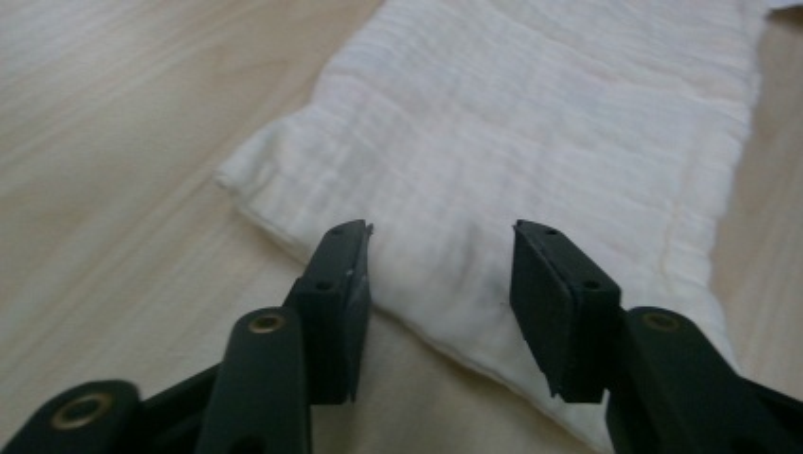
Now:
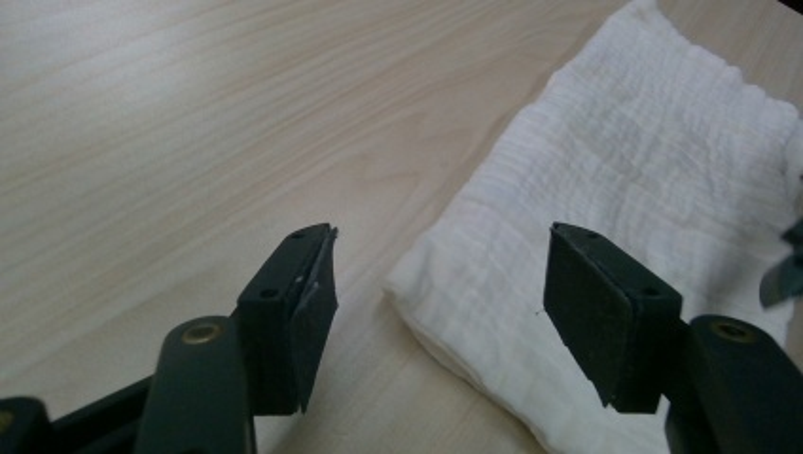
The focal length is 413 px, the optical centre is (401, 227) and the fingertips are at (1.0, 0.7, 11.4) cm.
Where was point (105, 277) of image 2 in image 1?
out of view
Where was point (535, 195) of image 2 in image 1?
[415, 59]
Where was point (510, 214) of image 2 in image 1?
[380, 82]
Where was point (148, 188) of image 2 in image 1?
out of view
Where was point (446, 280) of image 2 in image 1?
[297, 164]
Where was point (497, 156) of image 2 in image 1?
[372, 20]
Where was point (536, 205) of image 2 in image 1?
[416, 69]
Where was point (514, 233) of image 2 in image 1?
[387, 103]
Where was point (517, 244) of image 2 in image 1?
[392, 117]
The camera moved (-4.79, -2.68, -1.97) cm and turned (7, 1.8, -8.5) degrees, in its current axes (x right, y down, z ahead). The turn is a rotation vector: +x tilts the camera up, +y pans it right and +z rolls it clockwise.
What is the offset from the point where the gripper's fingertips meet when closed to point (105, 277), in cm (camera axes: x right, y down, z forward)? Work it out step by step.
Match in image 1: out of view, so can't triangulate
Estimated depth ≈ 12.9 cm
Right of the camera ≈ -9.4 cm
Down from the camera ≈ 1.6 cm
Offset = (right, down, depth) − fingertips = (-9.4, 1.6, 12.9) − (1.0, 0.7, 11.4) = (-10.4, 0.9, 1.5) cm
Between the fingers? no
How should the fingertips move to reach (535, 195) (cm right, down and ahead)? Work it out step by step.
Match in image 1: (415, 59)
Lens distortion: small
With the camera's turn undone = (415, 59) rotated by (-7, -1.8, 8.5) degrees = (422, 118)
Shift in x = 422 − 535 = -113 px
Pixels from centre = 422 − 401 = 21 px
Depth = (focal length × move right − pixels from centre × move ahead) ÷ shift = (413 × (-4.79) − 21 × (-1.97)) ÷ (-113) = (-1978.27 − (-41.37)) ÷ (-113) = -1936.9 ÷ (-113) = 17.1 cm
Right of the camera = (x − centre x) × depth ÷ focal length = (535 − 401) × 17.1 ÷ 413 = 5.5 cm
Down from the camera = (y − centre y) × depth ÷ focal length = (195 − 227) × 17.1 ÷ 413 = -1.3 cm
Offset = (right, down, depth) − fingertips = (5.5, -1.3, 17.1) − (1.0, 0.7, 11.4) = (4.5, -2.0, 5.7) cm
Between the fingers? no
